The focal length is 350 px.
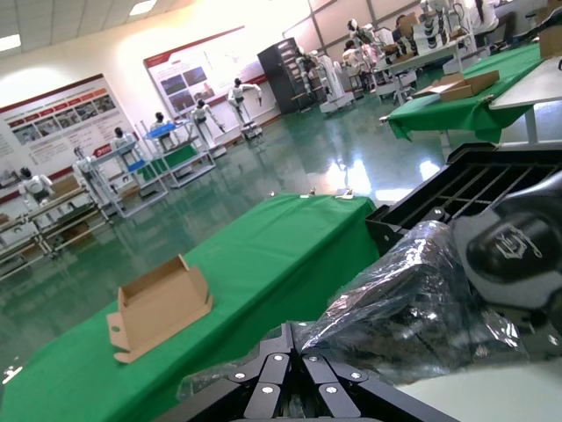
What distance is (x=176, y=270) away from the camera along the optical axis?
4.042 ft

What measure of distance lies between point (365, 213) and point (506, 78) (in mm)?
1217

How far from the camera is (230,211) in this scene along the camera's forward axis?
4.43 meters

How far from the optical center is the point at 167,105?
816.6 centimetres

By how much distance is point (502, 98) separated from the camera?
156.3cm

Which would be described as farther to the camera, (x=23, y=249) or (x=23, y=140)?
(x=23, y=140)

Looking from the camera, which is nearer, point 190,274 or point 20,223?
point 190,274

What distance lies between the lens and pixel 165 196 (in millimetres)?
6793

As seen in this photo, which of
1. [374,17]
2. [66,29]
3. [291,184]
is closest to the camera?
[291,184]

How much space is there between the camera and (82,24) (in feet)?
22.14

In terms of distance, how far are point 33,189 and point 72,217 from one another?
0.96 metres

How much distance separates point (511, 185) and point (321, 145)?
16.354 feet

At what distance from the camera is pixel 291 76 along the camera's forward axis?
26.671 feet

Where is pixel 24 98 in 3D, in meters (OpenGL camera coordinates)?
(-5.031, 2.183, -6.731)

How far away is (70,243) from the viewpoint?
637.0cm

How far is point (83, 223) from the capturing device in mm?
6336

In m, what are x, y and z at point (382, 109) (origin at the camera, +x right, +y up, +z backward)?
(1.783, 1.716, -5.903)

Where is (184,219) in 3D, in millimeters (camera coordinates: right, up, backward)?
(-1344, -142, -4938)

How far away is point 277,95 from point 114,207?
476.1cm

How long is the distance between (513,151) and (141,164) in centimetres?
670.8

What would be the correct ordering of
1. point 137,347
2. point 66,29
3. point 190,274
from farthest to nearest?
point 66,29
point 190,274
point 137,347

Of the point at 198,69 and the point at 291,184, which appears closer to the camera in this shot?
the point at 291,184

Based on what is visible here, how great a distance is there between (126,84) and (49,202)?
3.33 meters
